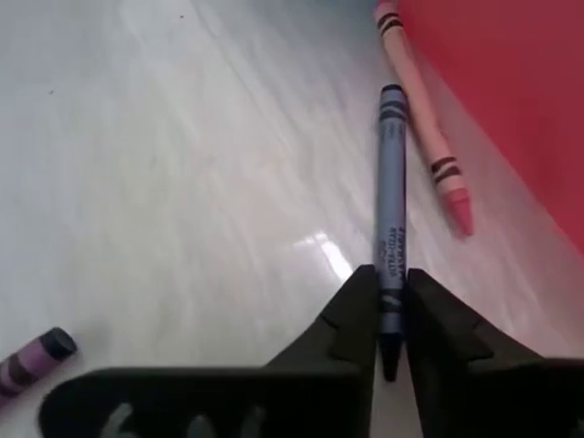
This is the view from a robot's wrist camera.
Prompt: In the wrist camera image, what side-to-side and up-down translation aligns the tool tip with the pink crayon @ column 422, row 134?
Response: Needs 1.1 centimeters right and 3.9 centimeters up to point at the pink crayon @ column 422, row 134.

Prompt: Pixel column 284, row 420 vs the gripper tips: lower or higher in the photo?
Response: Pixel column 284, row 420 is lower in the photo.

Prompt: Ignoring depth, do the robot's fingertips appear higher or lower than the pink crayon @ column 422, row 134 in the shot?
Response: The robot's fingertips are lower in the shot.

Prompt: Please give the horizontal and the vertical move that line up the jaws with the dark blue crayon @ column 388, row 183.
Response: Correction is 0.1 centimeters right and 2.8 centimeters up.

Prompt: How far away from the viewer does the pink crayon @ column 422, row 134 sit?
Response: 11.2 centimeters, roughly.

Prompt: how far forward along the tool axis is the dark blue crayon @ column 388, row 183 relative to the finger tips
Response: The dark blue crayon @ column 388, row 183: 0.6 centimeters.

